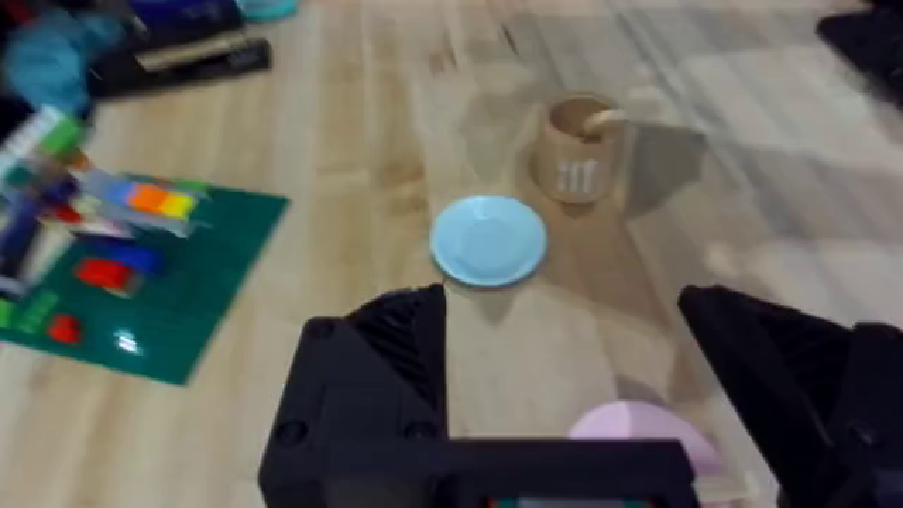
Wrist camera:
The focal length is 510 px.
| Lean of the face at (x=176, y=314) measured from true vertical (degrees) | 88 |
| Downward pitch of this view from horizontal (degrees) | 53 |
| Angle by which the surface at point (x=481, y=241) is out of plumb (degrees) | 88 |
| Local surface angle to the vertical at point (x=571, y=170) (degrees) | 4 |
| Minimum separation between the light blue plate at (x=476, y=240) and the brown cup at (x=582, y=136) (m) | 0.020 |
